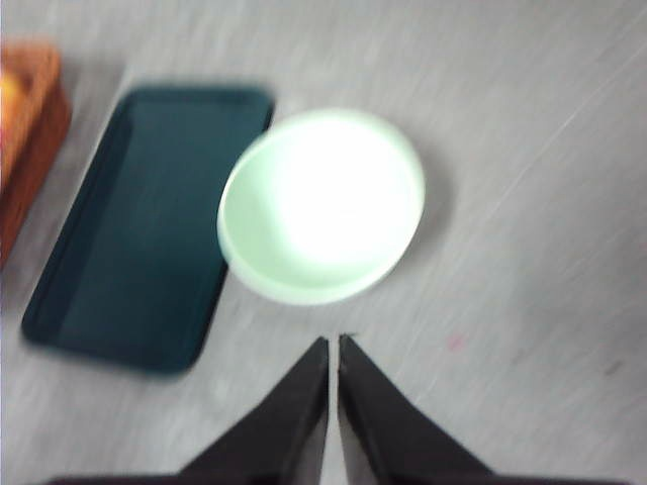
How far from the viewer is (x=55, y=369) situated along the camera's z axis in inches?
14.11

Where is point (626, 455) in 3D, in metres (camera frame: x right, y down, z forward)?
(0.164, 0.119, 0.254)

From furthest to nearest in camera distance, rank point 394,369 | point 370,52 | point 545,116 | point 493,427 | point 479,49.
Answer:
point 370,52 → point 479,49 → point 545,116 → point 394,369 → point 493,427

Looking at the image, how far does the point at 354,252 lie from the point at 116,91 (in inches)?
12.02

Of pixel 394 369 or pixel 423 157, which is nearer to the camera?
pixel 394 369

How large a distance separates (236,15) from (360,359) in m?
0.45

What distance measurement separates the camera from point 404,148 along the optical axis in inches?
14.18

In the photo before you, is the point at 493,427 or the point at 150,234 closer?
the point at 493,427

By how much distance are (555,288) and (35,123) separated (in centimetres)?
43.1

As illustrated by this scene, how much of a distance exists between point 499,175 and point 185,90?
29.4 centimetres

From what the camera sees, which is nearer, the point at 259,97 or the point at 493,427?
the point at 493,427

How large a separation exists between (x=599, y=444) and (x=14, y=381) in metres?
0.42

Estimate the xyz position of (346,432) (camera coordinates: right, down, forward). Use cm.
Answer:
(0.3, 4.2, 10.1)

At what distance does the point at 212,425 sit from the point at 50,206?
26.1 centimetres

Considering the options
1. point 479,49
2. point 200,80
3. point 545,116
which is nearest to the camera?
point 545,116

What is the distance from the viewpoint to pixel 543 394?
27.5 centimetres

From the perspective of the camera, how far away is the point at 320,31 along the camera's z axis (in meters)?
0.43

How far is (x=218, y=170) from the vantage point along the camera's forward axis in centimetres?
39.0

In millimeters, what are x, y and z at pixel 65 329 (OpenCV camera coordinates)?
(-212, 71, 366)

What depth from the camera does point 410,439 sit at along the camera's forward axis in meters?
0.08

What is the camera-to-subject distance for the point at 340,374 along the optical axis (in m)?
0.10

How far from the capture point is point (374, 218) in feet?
1.13

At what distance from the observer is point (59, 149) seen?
443 mm
